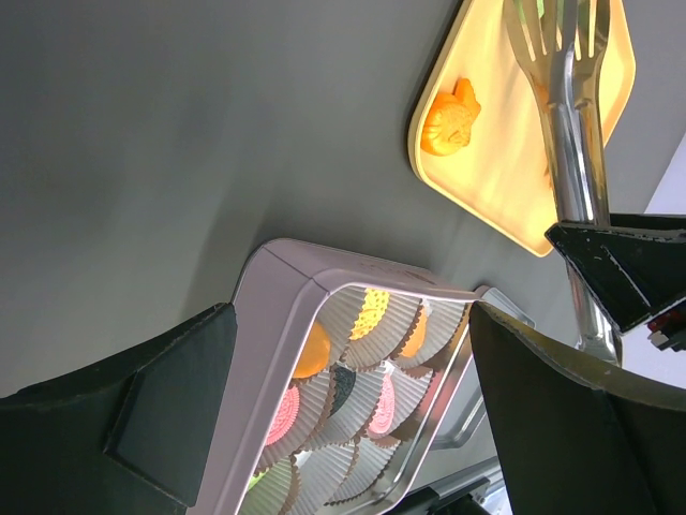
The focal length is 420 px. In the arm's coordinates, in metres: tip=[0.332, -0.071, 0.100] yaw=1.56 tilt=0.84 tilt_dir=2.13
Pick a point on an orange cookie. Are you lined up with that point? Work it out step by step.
Orange cookie: pixel (313, 362)
Spot straight below the gripper: (233, 241)
Offset right in the picture ≈ 0.020 m
Offset up in the picture ≈ -0.066 m
Picture right, in the arm's axes = (cos(yaw), sin(yaw)) = (cos(1.56), sin(1.56)) = (0.011, 1.000)
Picture up, in the arm's axes = (-sin(yaw), cos(yaw)) = (-1.000, 0.011)
Move = offset right · picture right + offset up · picture up = 0.020 · (0.011, 1.000) + (-0.066) · (-1.000, 0.011) = (0.066, 0.019) m
Goal = tip + move = (0.332, -0.071) + (0.066, 0.019) = (0.398, -0.052) m
Length of the move = √(0.066² + 0.019²) = 0.069 m
Lined up (within 0.02 m)? 0.069 ≥ 0.02, so no
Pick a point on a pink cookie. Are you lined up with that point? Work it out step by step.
Pink cookie: pixel (382, 421)
Spot straight below the gripper: (233, 241)
Offset right in the picture ≈ 0.083 m
Offset up in the picture ≈ -0.162 m
Picture right, in the arm's axes = (cos(yaw), sin(yaw)) = (cos(1.56), sin(1.56)) = (0.011, 1.000)
Picture up, in the arm's axes = (-sin(yaw), cos(yaw)) = (-1.000, 0.011)
Move = offset right · picture right + offset up · picture up = 0.083 · (0.011, 1.000) + (-0.162) · (-1.000, 0.011) = (0.163, 0.081) m
Goal = tip + move = (0.332, -0.071) + (0.163, 0.081) = (0.495, 0.010) m
Length of the move = √(0.163² + 0.081²) = 0.182 m
Lined up (within 0.02 m)? 0.182 ≥ 0.02, so no
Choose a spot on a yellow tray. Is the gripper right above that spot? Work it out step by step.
Yellow tray: pixel (496, 177)
Spot straight below the gripper: (233, 241)
Offset right in the picture ≈ 0.239 m
Offset up in the picture ≈ -0.012 m, after correcting for the viewing angle (in raw pixels, the point is above the landing spot)
Picture right, in the arm's axes = (cos(yaw), sin(yaw)) = (cos(1.56), sin(1.56)) = (0.011, 1.000)
Picture up, in the arm's axes = (-sin(yaw), cos(yaw)) = (-1.000, 0.011)
Move = offset right · picture right + offset up · picture up = 0.239 · (0.011, 1.000) + (-0.012) · (-1.000, 0.011) = (0.015, 0.239) m
Goal = tip + move = (0.332, -0.071) + (0.015, 0.239) = (0.347, 0.168) m
Length of the move = √(0.015² + 0.239²) = 0.239 m
Lined up (within 0.02 m)? 0.239 ≥ 0.02, so no
